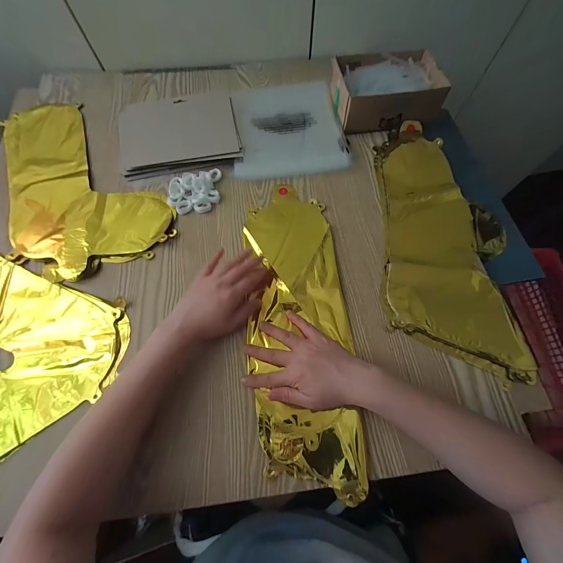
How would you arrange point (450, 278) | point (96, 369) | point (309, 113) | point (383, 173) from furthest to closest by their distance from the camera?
point (309, 113) → point (383, 173) → point (450, 278) → point (96, 369)

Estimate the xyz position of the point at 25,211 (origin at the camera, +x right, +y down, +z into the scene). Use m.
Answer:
(-0.428, -0.118, 0.454)

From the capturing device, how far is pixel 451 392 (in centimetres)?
34.5

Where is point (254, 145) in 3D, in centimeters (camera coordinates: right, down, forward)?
(-5.0, -25.7, 51.2)

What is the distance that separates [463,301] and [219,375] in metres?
0.36

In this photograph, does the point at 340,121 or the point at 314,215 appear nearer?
the point at 314,215

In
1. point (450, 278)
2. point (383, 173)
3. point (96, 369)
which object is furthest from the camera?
point (383, 173)

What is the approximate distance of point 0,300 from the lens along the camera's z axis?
0.40 m

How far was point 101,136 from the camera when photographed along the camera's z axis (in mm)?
533

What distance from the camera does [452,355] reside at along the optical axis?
1.195ft

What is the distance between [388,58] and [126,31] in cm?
54.0

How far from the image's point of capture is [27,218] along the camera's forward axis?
1.474ft

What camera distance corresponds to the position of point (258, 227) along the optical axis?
1.448 ft

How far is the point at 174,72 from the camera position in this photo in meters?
0.61

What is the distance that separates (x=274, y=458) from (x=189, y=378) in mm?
142

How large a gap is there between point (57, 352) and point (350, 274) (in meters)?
0.42

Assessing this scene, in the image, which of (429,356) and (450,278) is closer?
(429,356)

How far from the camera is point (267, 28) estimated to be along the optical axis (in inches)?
24.20

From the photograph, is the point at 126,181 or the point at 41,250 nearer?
the point at 41,250

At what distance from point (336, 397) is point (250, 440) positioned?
11.6 centimetres

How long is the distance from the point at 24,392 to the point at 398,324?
19.56 inches

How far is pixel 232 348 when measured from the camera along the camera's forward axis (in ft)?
1.21

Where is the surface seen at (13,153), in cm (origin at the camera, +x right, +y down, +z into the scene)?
(-50.2, -24.0, 50.9)
